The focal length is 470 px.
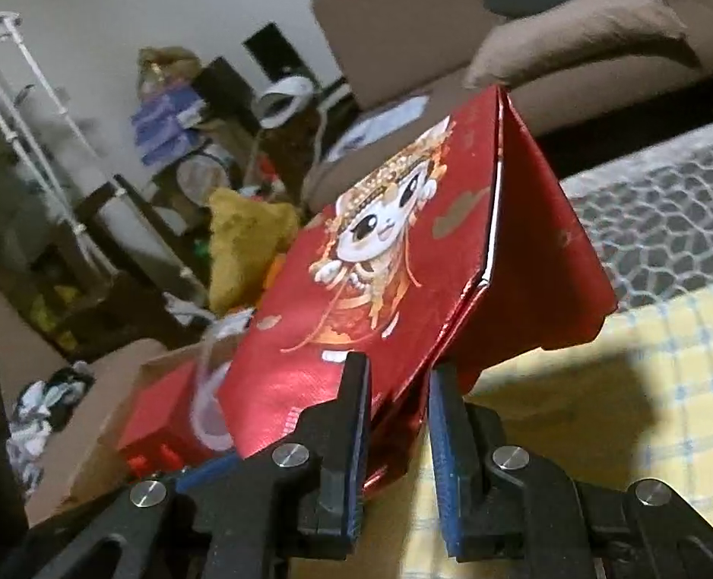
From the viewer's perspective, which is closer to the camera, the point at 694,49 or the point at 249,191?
the point at 694,49

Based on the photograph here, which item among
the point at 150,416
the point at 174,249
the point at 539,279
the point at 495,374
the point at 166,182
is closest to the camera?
the point at 539,279

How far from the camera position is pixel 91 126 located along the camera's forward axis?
1691 mm

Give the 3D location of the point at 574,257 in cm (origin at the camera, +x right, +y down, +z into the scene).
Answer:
(7.5, -1.0, 14.9)

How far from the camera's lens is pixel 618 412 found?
0.302 metres

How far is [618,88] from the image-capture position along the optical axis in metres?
0.790

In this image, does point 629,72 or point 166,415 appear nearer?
point 166,415

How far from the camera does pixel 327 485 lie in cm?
7.4

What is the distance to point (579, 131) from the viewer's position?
2.980 ft

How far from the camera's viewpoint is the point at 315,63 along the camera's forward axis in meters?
1.755

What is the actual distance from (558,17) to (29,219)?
1.734 m

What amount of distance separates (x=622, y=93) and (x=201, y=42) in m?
1.749

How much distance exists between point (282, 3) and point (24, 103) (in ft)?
3.681

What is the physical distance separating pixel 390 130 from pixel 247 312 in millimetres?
611

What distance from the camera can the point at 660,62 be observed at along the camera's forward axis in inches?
28.40

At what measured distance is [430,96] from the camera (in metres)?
1.249

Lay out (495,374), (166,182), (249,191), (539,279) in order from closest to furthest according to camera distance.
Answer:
(539,279) < (495,374) < (249,191) < (166,182)

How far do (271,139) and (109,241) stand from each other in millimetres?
839

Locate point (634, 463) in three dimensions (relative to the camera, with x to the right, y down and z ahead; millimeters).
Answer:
(186, 125, 265)

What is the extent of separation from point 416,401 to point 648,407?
26.6 centimetres

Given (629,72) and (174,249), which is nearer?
(629,72)

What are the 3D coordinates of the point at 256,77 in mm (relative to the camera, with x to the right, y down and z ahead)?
(-442, -889, 1819)

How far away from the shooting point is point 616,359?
0.336 m
